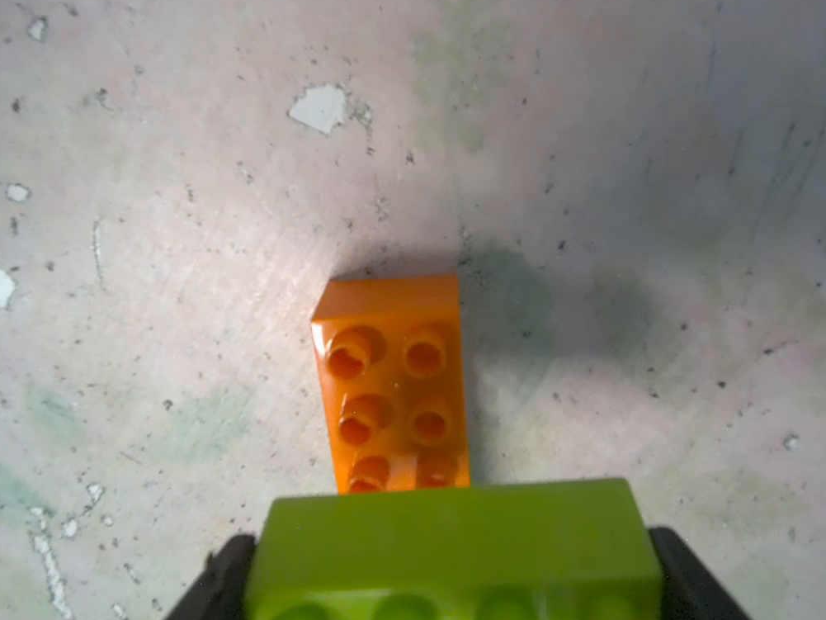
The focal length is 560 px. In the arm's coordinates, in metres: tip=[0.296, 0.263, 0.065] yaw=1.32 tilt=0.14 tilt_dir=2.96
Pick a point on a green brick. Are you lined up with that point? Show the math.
Green brick: pixel (439, 599)
Going straight down, the gripper lands at: (441, 551)
Offset right in the image: about 0.000 m
Offset up in the image: about 0.016 m, ignoring height (the point only appears below the landing spot because of the viewpoint)
Image right, in the arm's axes = (cos(yaw), sin(yaw)) = (cos(1.32), sin(1.32)) = (0.248, 0.969)
Image up, in the arm's axes = (-sin(yaw), cos(yaw)) = (-0.969, 0.248)
Move = offset right * image right + offset up * image up = 0.000 * (0.248, 0.969) + 0.016 * (-0.969, 0.248) = (-0.016, 0.004) m
Target = tip + move = (0.296, 0.263) + (-0.016, 0.004) = (0.280, 0.267) m
Length of the move = sqrt((-0.016)^2 + 0.004^2) = 0.016 m
Lined up (within 0.02 m)? 0.016 < 0.02, so yes
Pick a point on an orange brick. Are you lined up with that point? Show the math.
Orange brick: pixel (384, 328)
Going straight down, the gripper lands at: (441, 551)
Offset right in the image: about -0.011 m
Offset up in the image: about 0.029 m
Image right, in the arm's axes = (cos(yaw), sin(yaw)) = (cos(1.32), sin(1.32)) = (0.248, 0.969)
Image up, in the arm's axes = (-sin(yaw), cos(yaw)) = (-0.969, 0.248)
Move = offset right * image right + offset up * image up = -0.011 * (0.248, 0.969) + 0.029 * (-0.969, 0.248) = (-0.031, -0.003) m
Target = tip + move = (0.296, 0.263) + (-0.031, -0.003) = (0.265, 0.260) m
Length of the move = sqrt((-0.031)^2 + (-0.003)^2) = 0.031 m
Lined up (within 0.02 m)? 0.031 >= 0.02, so no
